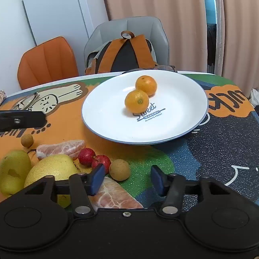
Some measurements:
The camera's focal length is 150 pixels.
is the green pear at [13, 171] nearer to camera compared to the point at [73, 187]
No.
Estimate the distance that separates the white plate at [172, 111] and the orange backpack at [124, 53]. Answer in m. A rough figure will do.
0.49m.
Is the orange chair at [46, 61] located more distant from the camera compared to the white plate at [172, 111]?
Yes.
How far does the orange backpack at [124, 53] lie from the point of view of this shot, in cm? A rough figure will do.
62cm.
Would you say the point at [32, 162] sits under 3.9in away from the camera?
No.
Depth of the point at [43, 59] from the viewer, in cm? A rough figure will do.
88cm.
